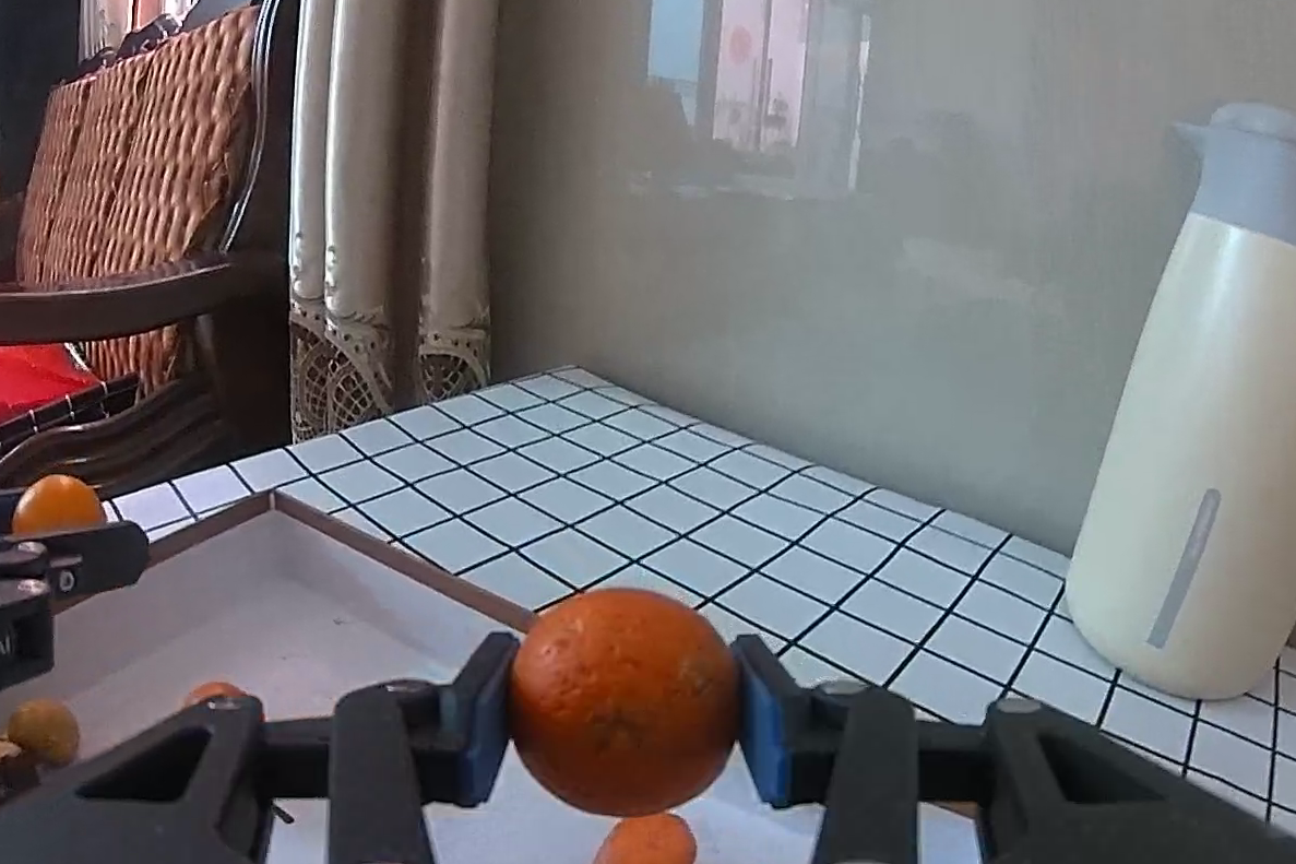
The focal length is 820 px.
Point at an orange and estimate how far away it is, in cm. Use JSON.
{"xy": [623, 681], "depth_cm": 11.7}
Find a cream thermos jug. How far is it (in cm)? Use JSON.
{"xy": [1243, 410], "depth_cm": 27.4}
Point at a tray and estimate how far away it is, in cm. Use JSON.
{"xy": [272, 596], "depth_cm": 34.4}
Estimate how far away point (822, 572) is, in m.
0.416
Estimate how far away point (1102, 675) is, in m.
0.339
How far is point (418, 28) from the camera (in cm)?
59.6
